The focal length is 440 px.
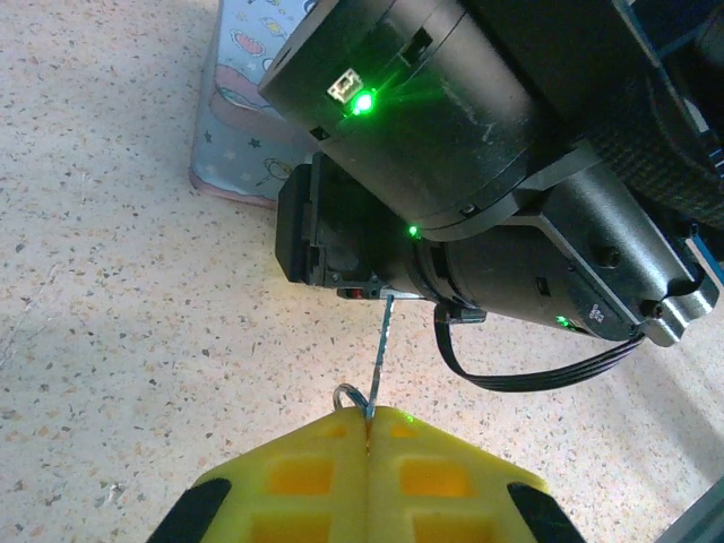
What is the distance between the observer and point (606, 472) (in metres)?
0.32

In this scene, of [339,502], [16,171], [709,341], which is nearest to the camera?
[339,502]

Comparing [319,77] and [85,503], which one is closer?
[319,77]

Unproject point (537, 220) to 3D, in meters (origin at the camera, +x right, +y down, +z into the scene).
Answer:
(0.041, -0.012, 0.103)

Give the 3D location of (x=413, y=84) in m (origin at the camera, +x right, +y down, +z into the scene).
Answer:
(0.010, -0.036, 0.084)

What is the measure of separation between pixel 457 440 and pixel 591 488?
0.982 ft

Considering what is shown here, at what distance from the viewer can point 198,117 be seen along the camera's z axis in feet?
0.83

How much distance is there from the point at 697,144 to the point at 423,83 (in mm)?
53

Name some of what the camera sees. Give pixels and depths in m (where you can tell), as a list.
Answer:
- padlock [360, 292]: 0.207 m
- tabletop [113, 339]: 0.203 m
- patterned tin [243, 125]: 0.218 m
- key [380, 351]

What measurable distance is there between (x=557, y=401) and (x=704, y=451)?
0.19 m

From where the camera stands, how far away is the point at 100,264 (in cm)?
21.6

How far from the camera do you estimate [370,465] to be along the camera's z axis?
0.222ft

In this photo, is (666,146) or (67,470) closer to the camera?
(666,146)

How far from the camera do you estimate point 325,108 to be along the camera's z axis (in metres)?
0.09

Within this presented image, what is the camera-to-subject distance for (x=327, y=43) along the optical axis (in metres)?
0.08

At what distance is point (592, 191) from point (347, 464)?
0.08 m

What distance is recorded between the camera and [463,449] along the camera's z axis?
7.3cm

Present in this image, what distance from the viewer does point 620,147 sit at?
0.285ft
